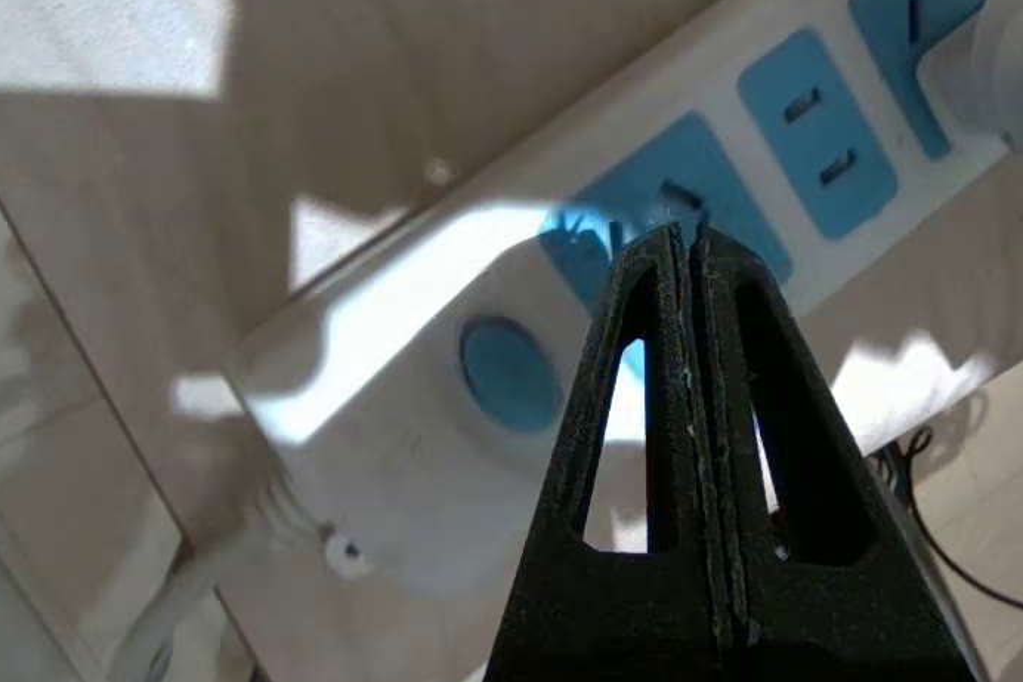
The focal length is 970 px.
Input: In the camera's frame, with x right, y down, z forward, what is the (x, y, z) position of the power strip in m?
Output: [0.030, -0.030, 0.178]
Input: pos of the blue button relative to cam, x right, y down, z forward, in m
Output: [-0.015, 0.014, 0.164]
